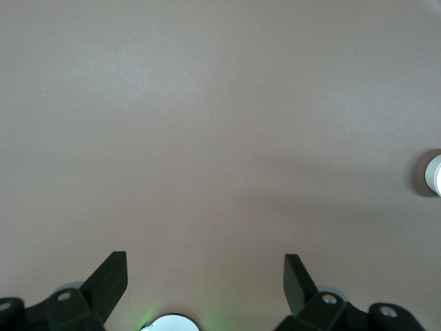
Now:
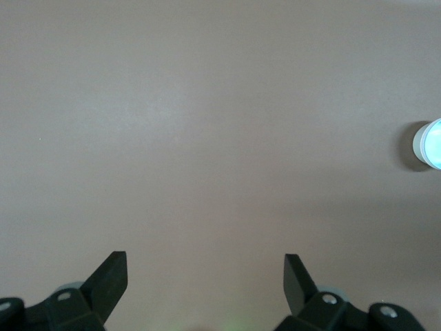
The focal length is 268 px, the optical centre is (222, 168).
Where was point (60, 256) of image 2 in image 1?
[49, 215]
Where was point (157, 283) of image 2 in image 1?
[147, 259]
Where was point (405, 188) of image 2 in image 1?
[408, 210]
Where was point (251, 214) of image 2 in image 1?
[255, 209]
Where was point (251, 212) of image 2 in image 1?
[255, 206]
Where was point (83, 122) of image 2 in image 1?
[96, 79]
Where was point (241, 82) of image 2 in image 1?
[273, 72]
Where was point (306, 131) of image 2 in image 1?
[327, 136]
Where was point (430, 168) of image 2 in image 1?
[436, 196]
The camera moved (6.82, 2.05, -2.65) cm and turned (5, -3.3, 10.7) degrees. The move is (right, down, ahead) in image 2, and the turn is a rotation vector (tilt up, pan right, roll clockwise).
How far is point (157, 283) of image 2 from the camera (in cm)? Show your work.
Same point in image 1: (147, 259)
Lens distortion: small
Without the rotation = (147, 259) rotated by (-5, 3.3, -10.7) degrees = (182, 296)
Parallax in x = 182 − 157 = 25 px
Pixels from centre = 182 − 222 = -40 px
Depth = (focal length × move right − pixels from centre × move ahead) / parallax = (268 × 6.82 − (-40) × (-2.65)) / 25 = (1827.76 − 106) / 25 = 1721.76 / 25 = 68.9 cm
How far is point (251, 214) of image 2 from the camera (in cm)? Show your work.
Same point in image 1: (255, 209)
Lens distortion: small
Without the rotation = (255, 209) rotated by (-5, 3.3, -10.7) degrees = (281, 225)
Parallax in x = 281 − 251 = 30 px
Pixels from centre = 281 − 222 = 59 px
Depth = (focal length × move right − pixels from centre × move ahead) / parallax = (268 × 6.82 − 59 × (-2.65)) / 30 = (1827.76 − (-156.35)) / 30 = 1984.11 / 30 = 66.1 cm
